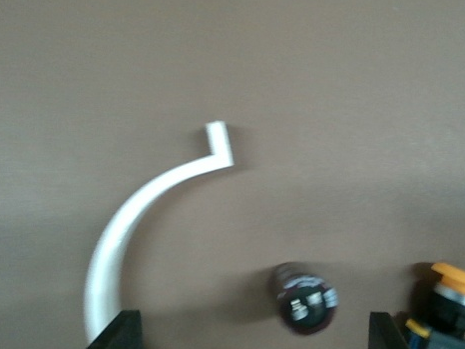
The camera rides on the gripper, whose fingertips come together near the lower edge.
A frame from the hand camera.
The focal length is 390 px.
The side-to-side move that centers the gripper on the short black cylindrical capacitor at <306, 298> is 0.9in to the right.
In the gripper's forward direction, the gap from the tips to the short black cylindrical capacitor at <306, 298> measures 1.0in.
